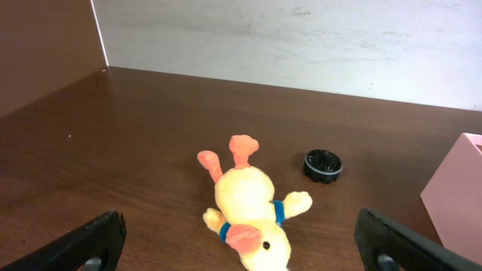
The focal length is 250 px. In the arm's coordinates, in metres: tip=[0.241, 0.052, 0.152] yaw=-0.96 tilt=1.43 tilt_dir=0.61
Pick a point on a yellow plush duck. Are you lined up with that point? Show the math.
Yellow plush duck: pixel (246, 224)
Spot straight below the gripper: below the image
Gap right in the image ≈ 0.009 m
Gap up in the image ≈ 0.082 m
Image right, in the arm's axes = (cos(yaw), sin(yaw)) = (cos(-0.96), sin(-0.96)) = (0.574, -0.819)
Image up, in the arm's axes = (-sin(yaw), cos(yaw)) = (0.819, 0.574)
Move = gap right × image right + gap up × image up = 0.009 × (0.574, -0.819) + 0.082 × (0.819, 0.574) = (0.072, 0.040) m
Target = tip + move = (0.241, 0.052) + (0.072, 0.040) = (0.313, 0.092) m
Distance to move = √(0.072² + 0.040²) = 0.082 m
Lined up (within 0.02 m)? 0.082 ≥ 0.02, so no
